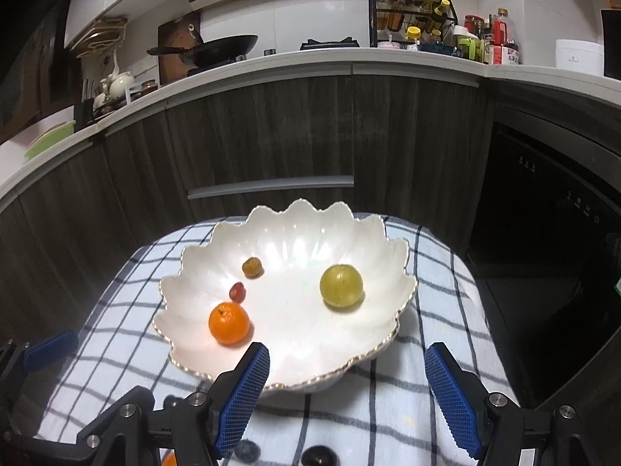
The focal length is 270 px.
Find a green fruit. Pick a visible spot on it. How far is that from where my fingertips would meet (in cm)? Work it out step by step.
Where the fingertips would meet: pixel (349, 346), depth ≈ 12.9 cm
Green fruit: pixel (339, 282), depth ≈ 27.7 cm
Forward = object depth − fingertip depth = 27.7 − 12.9 = 14.8 cm
Right of the fingertips ≈ -0.8 cm
Down from the fingertips ≈ -2.7 cm
Distance = √(forward² + right² + down²) = √(14.8² + (-0.8)² + (-2.7)²) = 15.1 cm
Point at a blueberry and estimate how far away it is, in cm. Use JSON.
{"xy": [321, 461], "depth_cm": 16.1}
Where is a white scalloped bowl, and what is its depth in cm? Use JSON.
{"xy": [313, 342], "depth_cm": 26.5}
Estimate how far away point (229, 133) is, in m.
0.659
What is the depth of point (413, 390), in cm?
22.1
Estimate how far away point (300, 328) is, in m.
0.279
